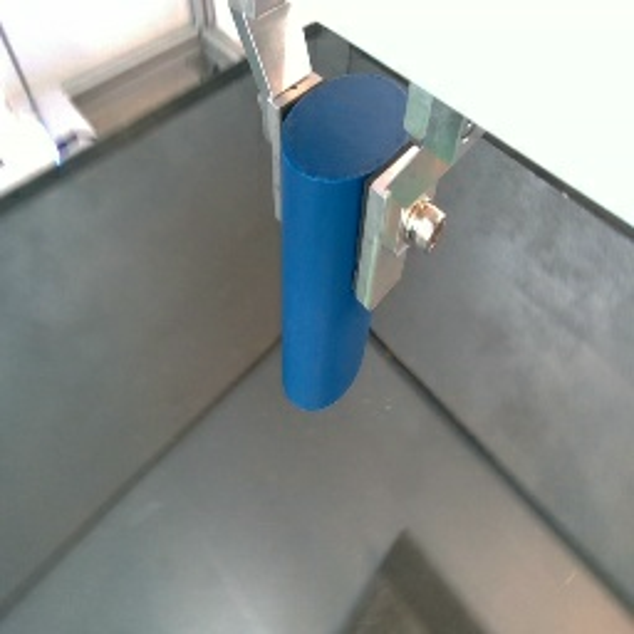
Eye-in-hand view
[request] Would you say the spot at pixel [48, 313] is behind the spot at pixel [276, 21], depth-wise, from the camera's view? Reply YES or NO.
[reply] YES
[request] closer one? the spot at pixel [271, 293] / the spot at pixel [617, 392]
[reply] The spot at pixel [617, 392]
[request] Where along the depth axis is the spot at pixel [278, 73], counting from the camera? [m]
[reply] 0.130 metres
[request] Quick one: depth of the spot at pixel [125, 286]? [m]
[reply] 0.363 metres
